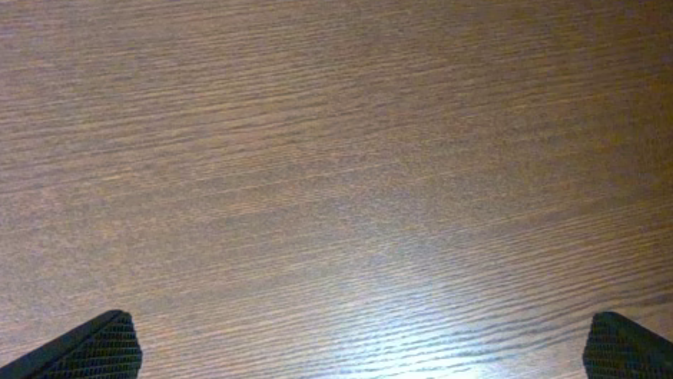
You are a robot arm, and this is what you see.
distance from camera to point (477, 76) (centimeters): 29.9
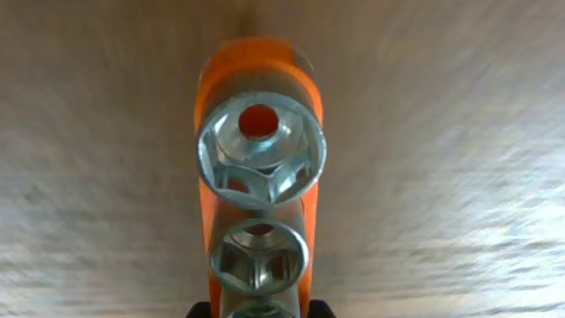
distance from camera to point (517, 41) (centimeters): 8.8
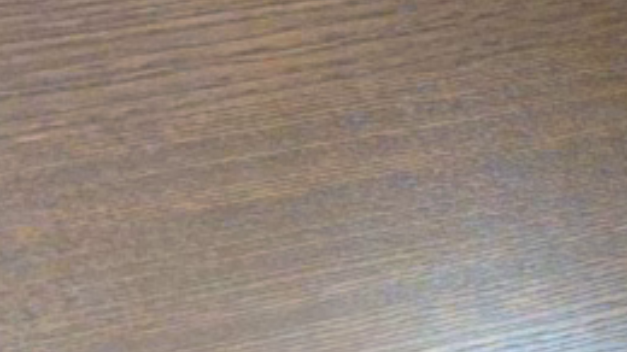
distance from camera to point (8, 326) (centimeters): 29.2
